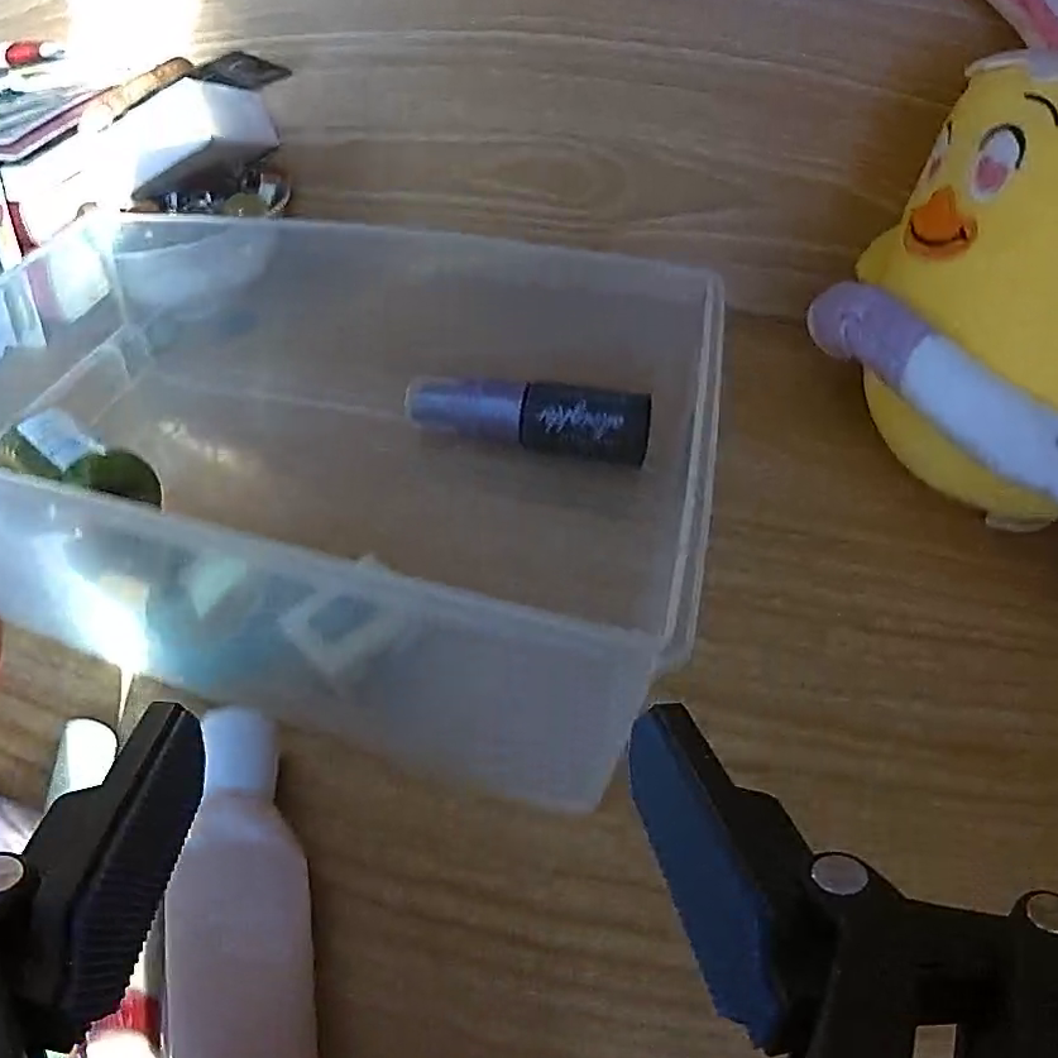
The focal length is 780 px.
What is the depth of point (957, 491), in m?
0.23
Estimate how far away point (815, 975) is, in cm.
6.0
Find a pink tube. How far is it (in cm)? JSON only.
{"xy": [244, 1014], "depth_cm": 13.0}
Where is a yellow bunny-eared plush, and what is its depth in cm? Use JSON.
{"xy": [1047, 319], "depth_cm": 17.1}
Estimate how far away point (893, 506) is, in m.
0.26
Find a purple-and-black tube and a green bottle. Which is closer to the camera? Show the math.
Purple-and-black tube: pixel (529, 416), depth ≈ 26.5 cm
Green bottle: pixel (80, 458), depth ≈ 22.1 cm
Comparison: 22.1 < 26.5
Closer: green bottle
